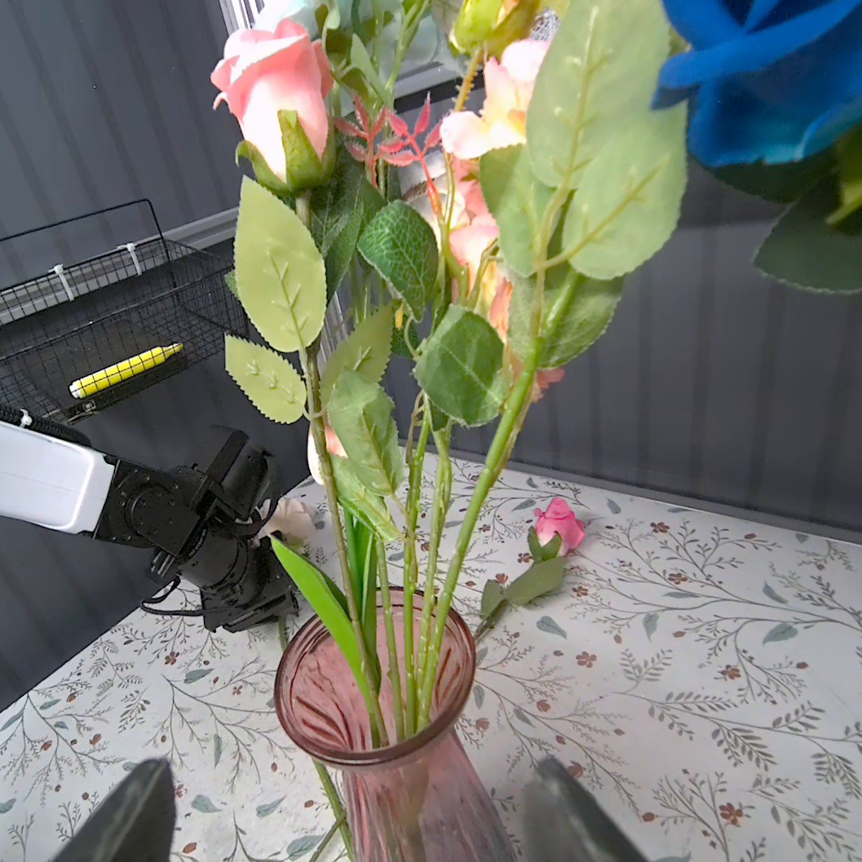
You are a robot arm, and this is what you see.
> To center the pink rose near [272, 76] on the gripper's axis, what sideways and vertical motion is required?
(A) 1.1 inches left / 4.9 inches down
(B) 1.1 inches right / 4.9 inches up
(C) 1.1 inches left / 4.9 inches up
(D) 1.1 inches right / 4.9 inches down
C
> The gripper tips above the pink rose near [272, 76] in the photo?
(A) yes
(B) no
B
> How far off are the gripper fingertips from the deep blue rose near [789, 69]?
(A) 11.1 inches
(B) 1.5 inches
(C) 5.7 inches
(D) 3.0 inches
C
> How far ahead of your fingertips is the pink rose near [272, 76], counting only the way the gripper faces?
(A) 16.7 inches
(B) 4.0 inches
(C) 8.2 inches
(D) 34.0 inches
C
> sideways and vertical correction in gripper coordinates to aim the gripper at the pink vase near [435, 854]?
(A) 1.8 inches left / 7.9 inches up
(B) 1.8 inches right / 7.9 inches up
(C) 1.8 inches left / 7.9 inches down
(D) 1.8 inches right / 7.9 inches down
D
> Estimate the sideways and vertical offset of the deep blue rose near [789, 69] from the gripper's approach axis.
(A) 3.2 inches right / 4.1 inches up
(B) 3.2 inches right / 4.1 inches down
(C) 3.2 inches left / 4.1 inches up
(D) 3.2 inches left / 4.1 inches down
A
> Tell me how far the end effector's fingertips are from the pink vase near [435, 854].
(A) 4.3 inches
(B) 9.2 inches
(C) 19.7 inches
B
